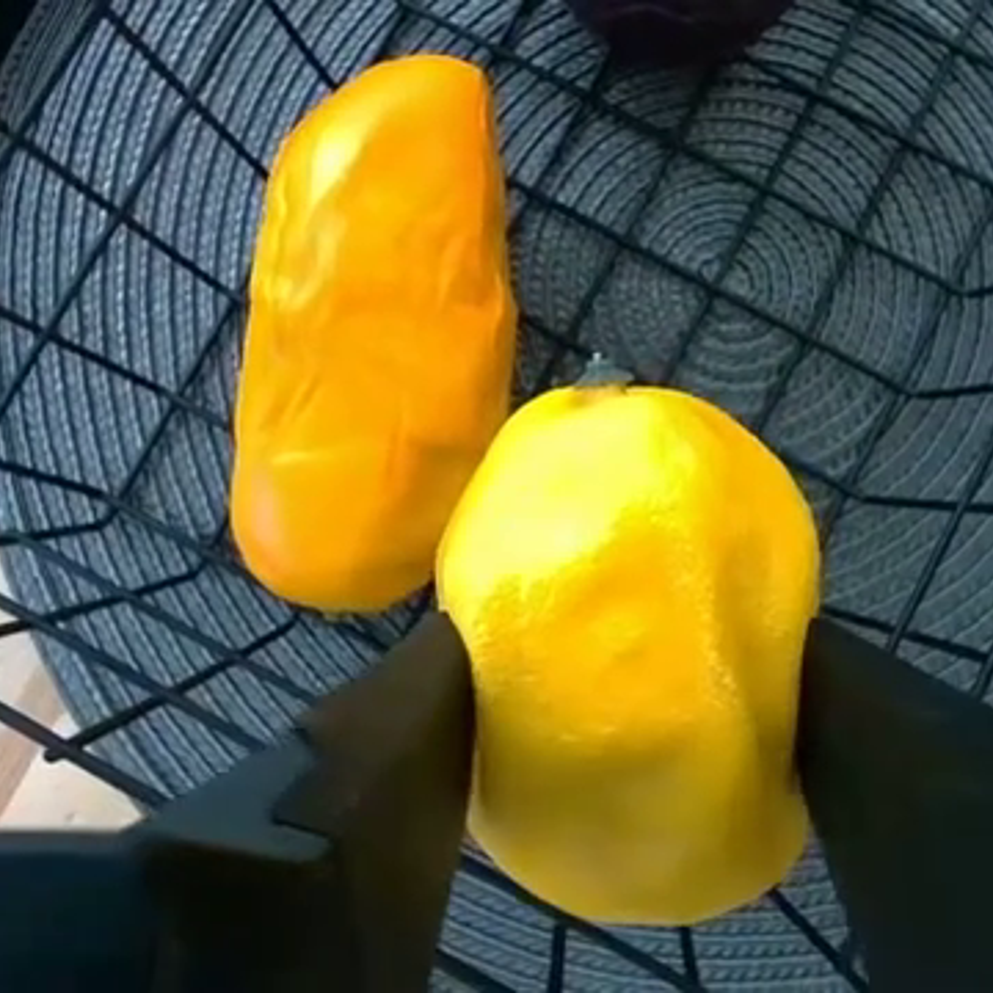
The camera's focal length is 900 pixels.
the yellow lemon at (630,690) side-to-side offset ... Left by 0.3 centimeters.
